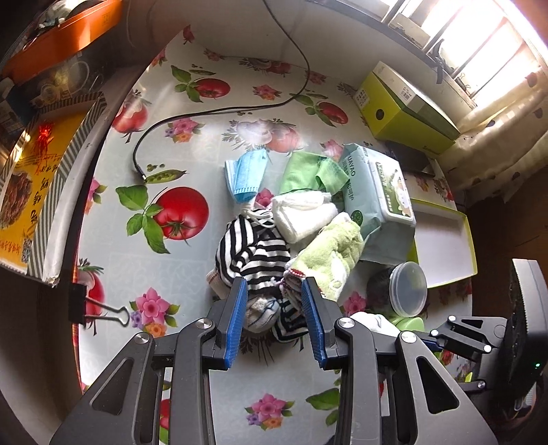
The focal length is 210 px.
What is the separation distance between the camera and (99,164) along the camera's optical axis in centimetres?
19.6

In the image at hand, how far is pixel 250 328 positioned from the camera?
18.3 centimetres

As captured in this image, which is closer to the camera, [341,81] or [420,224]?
[420,224]

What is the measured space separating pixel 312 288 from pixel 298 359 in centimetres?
15.8

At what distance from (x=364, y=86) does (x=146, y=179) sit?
488mm

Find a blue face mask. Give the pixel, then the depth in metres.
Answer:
(245,175), 0.217 metres

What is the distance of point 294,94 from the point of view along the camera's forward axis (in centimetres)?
36.2

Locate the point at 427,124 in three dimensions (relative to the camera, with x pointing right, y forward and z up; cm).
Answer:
(34.1, 32.4, 23.2)

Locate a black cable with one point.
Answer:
[219,111]

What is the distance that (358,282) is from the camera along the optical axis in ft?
0.858

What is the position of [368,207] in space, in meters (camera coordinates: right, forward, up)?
(0.119, 0.243, 0.027)

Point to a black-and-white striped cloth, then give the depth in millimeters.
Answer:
(253, 253), 187 millimeters

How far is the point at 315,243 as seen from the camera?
0.184 metres

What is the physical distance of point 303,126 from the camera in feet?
1.091

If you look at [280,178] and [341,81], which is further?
[341,81]

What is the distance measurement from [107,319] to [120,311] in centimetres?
2.3

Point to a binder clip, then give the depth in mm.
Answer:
(99,310), 167 mm

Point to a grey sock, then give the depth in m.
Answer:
(260,312), 0.184 m

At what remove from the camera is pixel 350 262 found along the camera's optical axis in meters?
0.206

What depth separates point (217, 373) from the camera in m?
0.184

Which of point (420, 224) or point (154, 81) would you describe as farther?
point (420, 224)

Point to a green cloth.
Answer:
[308,171]

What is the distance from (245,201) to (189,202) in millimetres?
78
